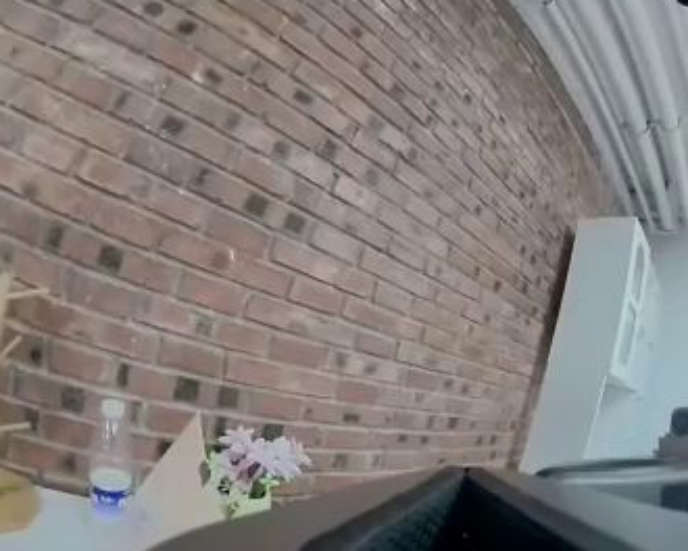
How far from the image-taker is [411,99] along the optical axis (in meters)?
0.772

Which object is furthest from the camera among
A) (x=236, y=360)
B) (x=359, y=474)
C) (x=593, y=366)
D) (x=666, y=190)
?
(x=666, y=190)

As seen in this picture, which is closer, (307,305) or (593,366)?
(307,305)

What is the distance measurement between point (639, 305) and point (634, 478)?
1358mm

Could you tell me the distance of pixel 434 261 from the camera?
82.0cm

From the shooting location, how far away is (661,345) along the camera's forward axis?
50.13 inches

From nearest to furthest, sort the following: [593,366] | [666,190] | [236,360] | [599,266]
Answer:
[236,360] → [593,366] → [599,266] → [666,190]

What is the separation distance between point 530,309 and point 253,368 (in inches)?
38.70

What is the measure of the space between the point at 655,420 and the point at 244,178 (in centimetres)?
231.8

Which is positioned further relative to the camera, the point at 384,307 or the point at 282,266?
the point at 384,307

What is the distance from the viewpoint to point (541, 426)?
3.028 feet

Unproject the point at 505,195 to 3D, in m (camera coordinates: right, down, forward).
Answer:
(0.521, -0.289, 0.956)

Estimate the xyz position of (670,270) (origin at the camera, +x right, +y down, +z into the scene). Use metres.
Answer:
(2.176, -0.123, 1.395)

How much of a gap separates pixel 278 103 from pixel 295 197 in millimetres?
191

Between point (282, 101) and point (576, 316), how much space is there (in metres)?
1.176

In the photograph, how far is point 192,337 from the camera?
0.573 metres

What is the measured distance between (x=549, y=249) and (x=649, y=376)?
118.9cm

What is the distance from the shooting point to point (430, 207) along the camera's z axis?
31.82 inches

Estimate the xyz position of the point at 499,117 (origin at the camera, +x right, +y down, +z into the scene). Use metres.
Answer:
(0.481, -0.555, 0.934)

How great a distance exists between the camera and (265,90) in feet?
2.027

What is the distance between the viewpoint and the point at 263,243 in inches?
24.81

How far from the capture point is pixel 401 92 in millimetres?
755

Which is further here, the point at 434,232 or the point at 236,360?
the point at 434,232
